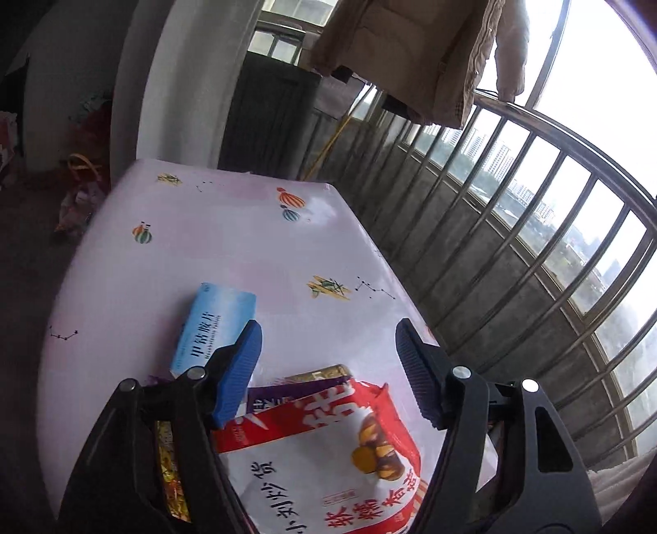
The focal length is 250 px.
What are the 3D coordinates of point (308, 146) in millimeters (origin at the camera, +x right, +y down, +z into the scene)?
(-141, -795, 1596)

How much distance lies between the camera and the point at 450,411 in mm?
63

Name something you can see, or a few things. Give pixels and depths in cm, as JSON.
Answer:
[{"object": "coat", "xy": [415, 54], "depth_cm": 56.8}, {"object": "metal railing", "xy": [534, 230], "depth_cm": 66.2}, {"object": "dark cabinet", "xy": [271, 119], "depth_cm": 88.9}, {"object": "purple wrapper", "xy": [288, 392], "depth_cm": 22.2}, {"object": "pink table", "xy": [230, 247], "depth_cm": 39.2}, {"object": "light blue box", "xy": [214, 329], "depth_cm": 23.2}]

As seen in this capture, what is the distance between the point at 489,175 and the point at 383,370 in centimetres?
92.0

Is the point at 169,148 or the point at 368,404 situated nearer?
the point at 368,404

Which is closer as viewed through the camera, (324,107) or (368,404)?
(368,404)

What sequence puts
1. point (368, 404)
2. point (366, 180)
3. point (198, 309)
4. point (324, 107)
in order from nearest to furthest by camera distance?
point (368, 404)
point (198, 309)
point (324, 107)
point (366, 180)

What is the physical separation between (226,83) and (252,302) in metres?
0.815

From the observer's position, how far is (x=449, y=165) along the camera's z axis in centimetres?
100.7

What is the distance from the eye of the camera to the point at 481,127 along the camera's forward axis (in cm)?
84.1

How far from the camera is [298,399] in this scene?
0.171 m

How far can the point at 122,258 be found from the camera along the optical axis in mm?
280

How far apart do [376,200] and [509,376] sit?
1.241m

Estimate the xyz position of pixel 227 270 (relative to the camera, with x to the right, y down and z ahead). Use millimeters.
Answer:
(-152, 13, 354)

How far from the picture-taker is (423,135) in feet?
3.830

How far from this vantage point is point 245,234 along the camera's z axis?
43.0cm

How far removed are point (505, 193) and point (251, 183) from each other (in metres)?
0.887

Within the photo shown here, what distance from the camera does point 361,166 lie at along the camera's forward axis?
5.542 ft
